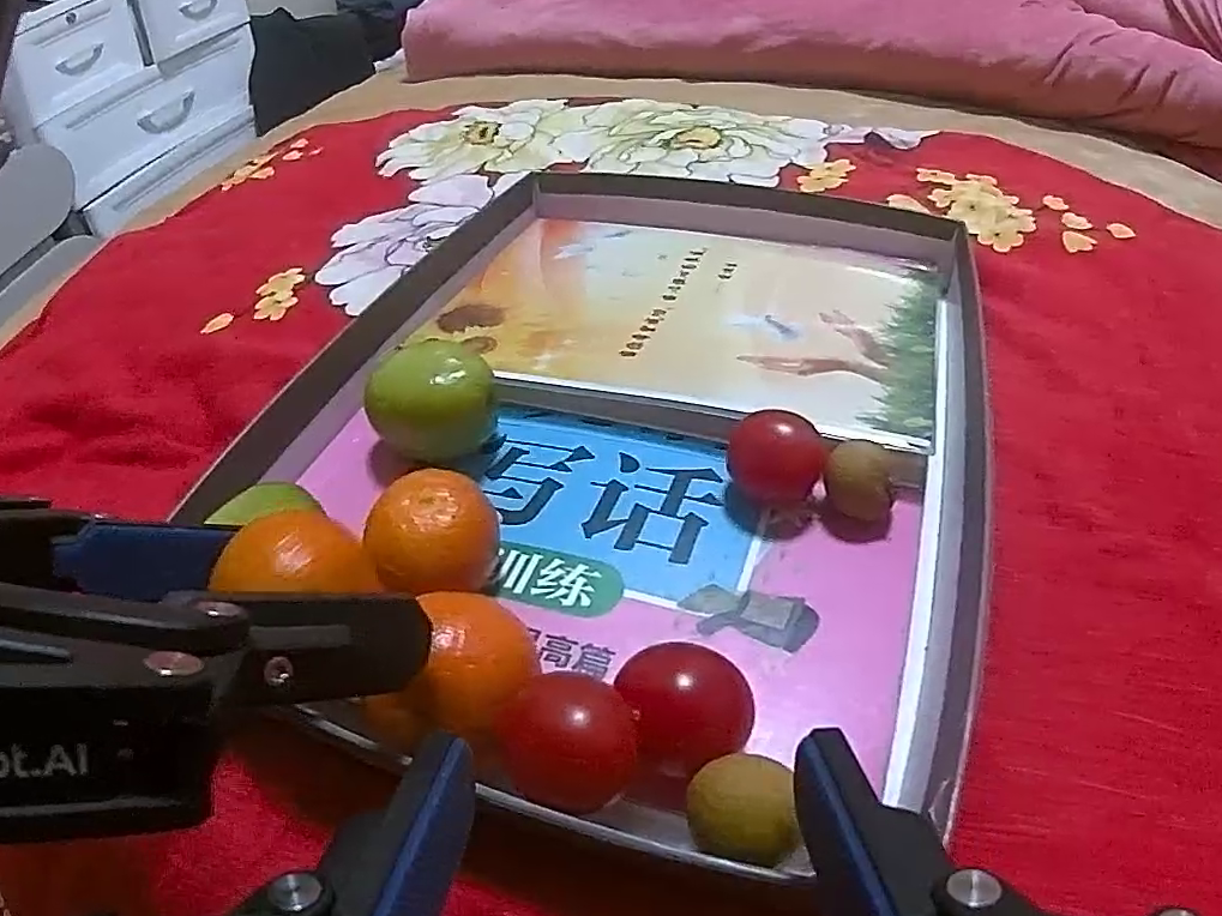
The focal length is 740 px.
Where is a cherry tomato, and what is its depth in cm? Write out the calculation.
Pixel: (569, 741)
Opposite edges: (496, 715), (637, 764)
Apparent size = sqrt((637 - 496)^2 + (764 - 715)^2) = 149 px
Physical size: about 3.1 cm
Distance from the camera = focal length * physical size / apparent size = 740 * 3.1 / 149 = 15.4 cm
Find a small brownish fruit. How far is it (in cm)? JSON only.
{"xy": [744, 807], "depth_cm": 13.7}
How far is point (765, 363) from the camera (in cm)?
25.5
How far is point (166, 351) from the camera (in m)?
0.310
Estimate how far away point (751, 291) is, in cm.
29.4
